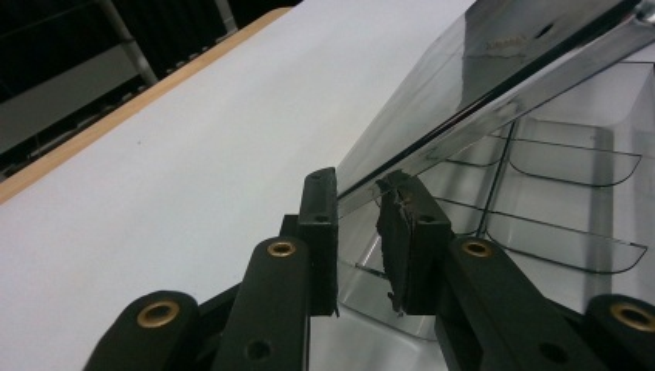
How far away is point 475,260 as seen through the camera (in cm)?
6.9

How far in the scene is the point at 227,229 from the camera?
0.719 feet

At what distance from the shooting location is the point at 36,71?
4.668 feet

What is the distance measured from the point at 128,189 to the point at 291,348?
27.7 centimetres

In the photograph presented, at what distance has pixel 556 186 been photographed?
0.629 ft

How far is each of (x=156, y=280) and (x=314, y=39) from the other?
35.5 cm

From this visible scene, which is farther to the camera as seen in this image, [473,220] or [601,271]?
[473,220]

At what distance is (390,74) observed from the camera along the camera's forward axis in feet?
1.077

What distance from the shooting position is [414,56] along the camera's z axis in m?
0.347

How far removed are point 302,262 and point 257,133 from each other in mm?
244

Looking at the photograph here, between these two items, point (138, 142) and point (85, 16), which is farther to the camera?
point (85, 16)

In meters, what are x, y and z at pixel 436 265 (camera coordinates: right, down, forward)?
(0.025, 0.019, 0.078)

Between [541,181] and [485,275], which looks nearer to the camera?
[485,275]

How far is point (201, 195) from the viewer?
25.0 centimetres

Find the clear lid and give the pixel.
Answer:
(481, 70)

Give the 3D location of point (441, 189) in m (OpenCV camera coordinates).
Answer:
(0.070, 0.002, 0.207)

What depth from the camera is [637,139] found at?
20.6cm

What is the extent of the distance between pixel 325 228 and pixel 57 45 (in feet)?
6.281
